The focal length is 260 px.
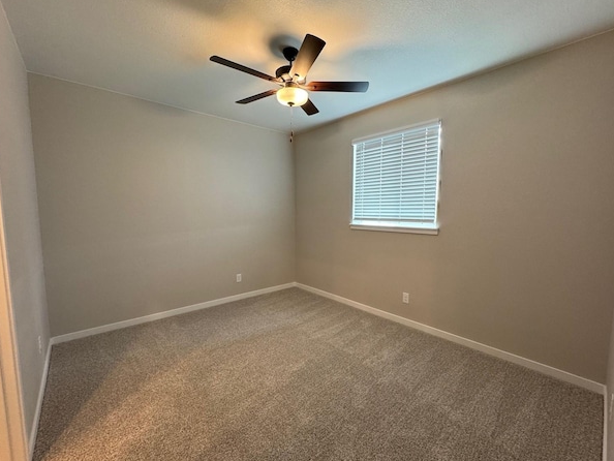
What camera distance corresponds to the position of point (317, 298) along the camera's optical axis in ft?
13.0

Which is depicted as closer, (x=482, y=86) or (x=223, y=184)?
(x=482, y=86)

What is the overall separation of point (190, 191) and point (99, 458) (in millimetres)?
2678

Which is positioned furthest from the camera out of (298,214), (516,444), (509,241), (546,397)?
(298,214)

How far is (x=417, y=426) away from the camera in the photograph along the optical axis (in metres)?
1.58

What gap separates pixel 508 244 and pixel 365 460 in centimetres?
198

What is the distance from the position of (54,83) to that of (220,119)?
1.60 meters

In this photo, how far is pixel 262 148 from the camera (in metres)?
4.02

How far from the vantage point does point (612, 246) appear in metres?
1.74

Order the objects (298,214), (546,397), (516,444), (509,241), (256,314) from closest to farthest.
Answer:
(516,444) < (546,397) < (509,241) < (256,314) < (298,214)

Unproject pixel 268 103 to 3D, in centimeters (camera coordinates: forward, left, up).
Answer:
(307, 44, 146)

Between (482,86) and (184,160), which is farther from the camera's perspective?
(184,160)

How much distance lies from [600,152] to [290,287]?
153 inches

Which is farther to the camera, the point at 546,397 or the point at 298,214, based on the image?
the point at 298,214

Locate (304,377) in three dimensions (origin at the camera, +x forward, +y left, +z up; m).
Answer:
(2.07, 0.02, -1.17)

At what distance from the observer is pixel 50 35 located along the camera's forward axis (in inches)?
76.3

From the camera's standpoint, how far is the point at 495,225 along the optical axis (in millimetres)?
2266

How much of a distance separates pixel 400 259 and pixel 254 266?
2.18m

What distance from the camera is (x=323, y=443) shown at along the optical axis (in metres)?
1.47

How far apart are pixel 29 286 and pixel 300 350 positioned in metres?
2.09

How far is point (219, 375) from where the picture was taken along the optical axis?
6.98ft

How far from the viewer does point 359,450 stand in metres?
1.42

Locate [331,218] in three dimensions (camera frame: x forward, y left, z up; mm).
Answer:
(3828, -363, 172)
